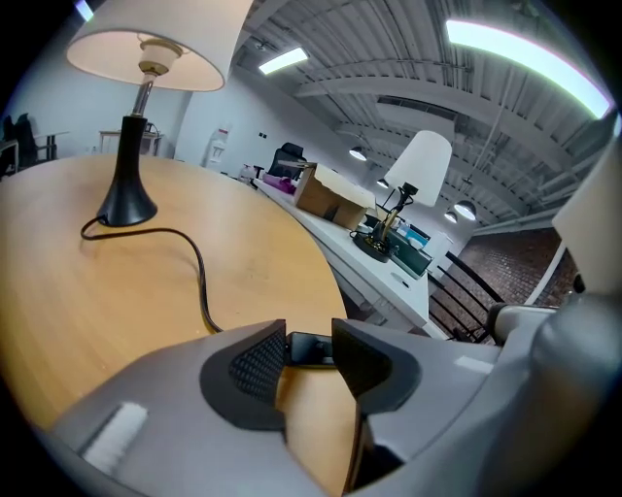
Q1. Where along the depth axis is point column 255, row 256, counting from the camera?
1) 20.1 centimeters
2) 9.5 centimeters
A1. 1) 20.1 centimeters

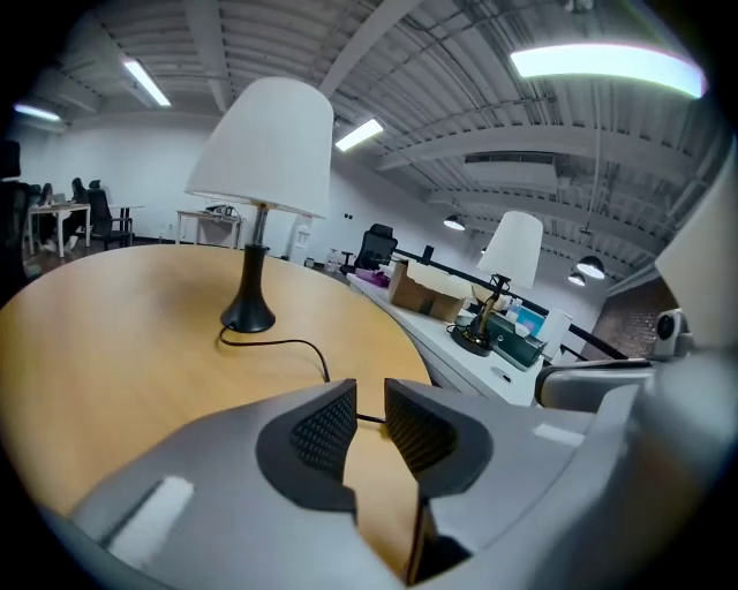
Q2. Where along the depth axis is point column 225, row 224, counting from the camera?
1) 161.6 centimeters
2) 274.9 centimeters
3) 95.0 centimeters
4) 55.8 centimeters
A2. 2) 274.9 centimeters

